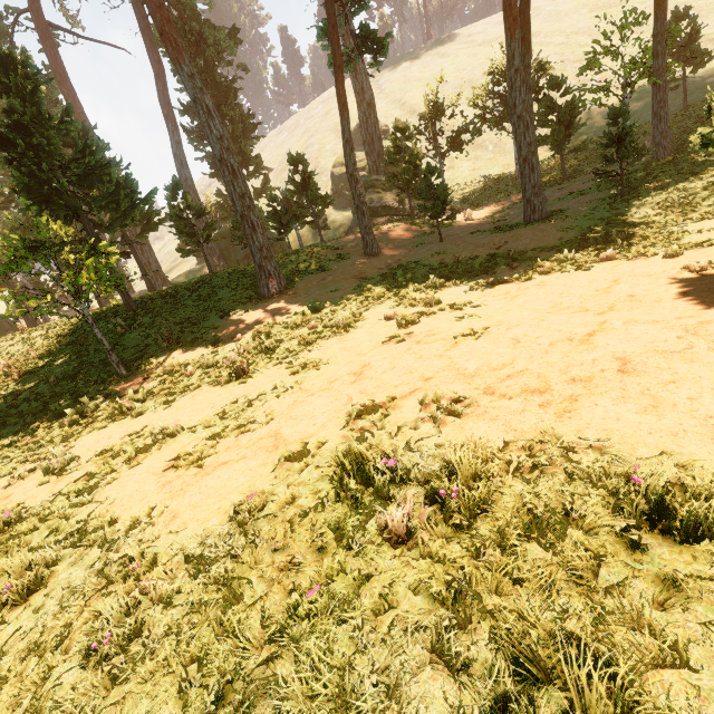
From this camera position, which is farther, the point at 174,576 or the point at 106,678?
the point at 174,576

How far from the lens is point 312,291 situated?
49.5 ft

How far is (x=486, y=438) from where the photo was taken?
3787mm

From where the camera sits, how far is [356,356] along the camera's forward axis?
8164 mm

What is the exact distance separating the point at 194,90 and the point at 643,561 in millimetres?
17588

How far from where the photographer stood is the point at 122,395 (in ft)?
36.8

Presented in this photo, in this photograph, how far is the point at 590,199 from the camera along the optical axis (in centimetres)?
1734

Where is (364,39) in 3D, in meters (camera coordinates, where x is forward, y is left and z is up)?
(17.17, -0.35, 15.27)

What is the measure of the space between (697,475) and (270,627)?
3.26m

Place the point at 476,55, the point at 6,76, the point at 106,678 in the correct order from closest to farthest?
the point at 106,678 → the point at 6,76 → the point at 476,55

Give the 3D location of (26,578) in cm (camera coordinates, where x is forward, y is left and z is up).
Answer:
(382, 354, -237)

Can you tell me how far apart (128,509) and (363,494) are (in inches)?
140

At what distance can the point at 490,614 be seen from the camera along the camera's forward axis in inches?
85.4

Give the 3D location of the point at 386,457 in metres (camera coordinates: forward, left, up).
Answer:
(3.93, -0.33, -1.11)

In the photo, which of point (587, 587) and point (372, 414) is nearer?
point (587, 587)

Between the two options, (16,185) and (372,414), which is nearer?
(372,414)

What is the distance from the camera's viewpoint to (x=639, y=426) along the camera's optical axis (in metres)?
3.37

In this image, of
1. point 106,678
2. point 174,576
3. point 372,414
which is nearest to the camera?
point 106,678

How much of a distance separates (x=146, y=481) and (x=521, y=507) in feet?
17.5

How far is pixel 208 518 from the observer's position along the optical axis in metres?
4.12

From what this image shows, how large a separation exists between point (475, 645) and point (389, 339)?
667cm

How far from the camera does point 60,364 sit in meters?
14.8

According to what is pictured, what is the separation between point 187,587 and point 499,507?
9.20ft
